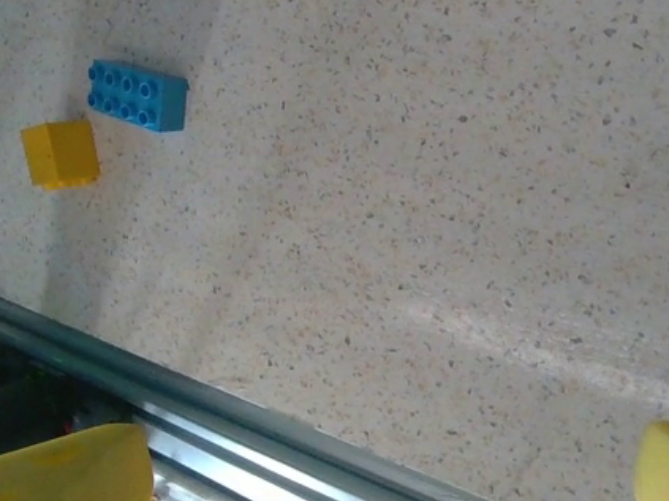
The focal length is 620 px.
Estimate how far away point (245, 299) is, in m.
0.375
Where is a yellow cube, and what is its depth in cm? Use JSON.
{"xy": [60, 154], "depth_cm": 40.2}
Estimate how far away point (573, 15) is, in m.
0.248
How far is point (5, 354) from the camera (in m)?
0.528
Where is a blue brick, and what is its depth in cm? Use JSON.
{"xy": [138, 95], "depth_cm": 36.2}
